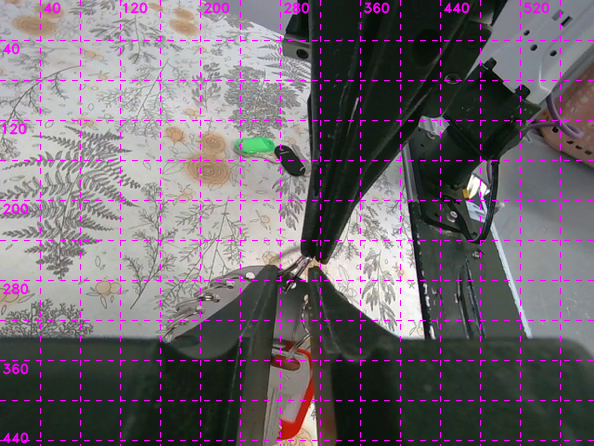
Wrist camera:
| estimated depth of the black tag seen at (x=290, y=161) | 40.6 cm |
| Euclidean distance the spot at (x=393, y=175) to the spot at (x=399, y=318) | 20.7 cm |
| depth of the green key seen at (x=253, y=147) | 39.5 cm |
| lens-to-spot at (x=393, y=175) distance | 46.9 cm |
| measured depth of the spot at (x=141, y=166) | 32.9 cm |
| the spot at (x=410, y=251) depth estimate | 39.2 cm |
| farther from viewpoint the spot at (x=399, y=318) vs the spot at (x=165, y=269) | the spot at (x=399, y=318) |
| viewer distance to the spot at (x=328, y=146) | 11.8 cm |
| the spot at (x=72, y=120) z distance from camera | 33.3 cm |
